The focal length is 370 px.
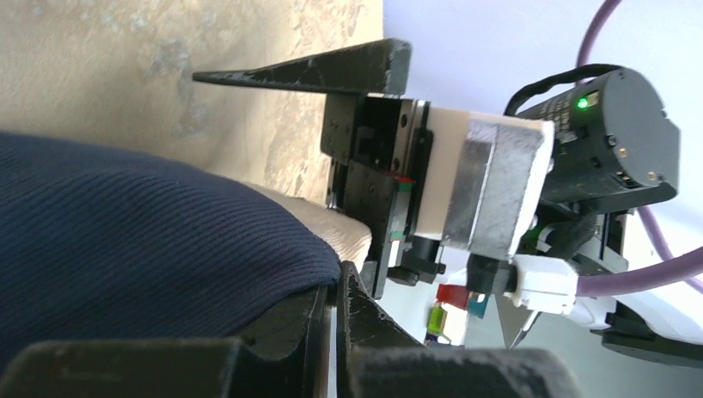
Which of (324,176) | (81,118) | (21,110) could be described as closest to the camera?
(21,110)

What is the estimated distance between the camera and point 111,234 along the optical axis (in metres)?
0.111

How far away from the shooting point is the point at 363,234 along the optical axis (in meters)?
0.173

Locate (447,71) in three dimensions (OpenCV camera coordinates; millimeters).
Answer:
(153, -203, 593)

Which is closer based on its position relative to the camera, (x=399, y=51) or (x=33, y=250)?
(x=33, y=250)

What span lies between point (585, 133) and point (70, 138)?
0.222 metres

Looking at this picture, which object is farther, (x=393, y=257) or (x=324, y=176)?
(x=324, y=176)

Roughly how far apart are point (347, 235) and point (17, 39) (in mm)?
141

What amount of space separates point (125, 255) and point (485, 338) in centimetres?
296.1

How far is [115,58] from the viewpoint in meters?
0.166

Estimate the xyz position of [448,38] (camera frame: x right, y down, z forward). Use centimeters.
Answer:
(14.3, -23.7, 54.7)

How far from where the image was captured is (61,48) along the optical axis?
5.68 inches

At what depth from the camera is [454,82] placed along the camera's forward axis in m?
0.603

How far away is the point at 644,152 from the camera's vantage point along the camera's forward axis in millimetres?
161

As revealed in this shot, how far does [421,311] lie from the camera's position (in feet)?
8.561

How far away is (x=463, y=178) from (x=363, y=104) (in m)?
0.099

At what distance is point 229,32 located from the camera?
0.756 feet

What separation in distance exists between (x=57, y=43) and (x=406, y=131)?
0.467 ft

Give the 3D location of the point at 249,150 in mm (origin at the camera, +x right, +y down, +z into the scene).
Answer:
(-78, -37, 285)

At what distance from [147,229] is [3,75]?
8.1 cm

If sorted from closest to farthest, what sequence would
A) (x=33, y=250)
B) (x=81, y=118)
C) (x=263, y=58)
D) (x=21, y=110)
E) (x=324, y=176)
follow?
(x=33, y=250) < (x=21, y=110) < (x=81, y=118) < (x=263, y=58) < (x=324, y=176)

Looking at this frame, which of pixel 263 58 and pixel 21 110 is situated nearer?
pixel 21 110

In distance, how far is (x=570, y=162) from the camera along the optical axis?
17.2cm
